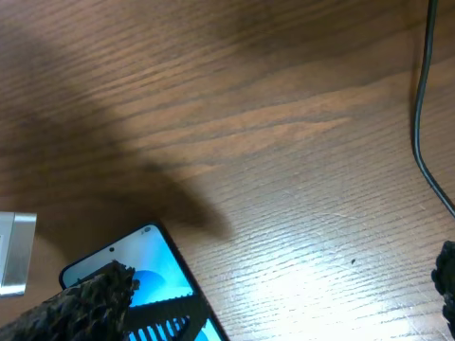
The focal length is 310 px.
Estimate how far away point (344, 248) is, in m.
0.238
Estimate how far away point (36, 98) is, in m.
0.250
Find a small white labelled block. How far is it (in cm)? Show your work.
Location: (5, 256)
Edges: (0, 296), (4, 212)
Size in the image = √((4 - 0)² + (296 - 212)²) = 84 px
Actual size ≈ 4.1 cm
Distance = focal length × actual size / size in the image = 310 × 4.1 / 84 = 15.1 cm
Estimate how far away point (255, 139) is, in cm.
23.7
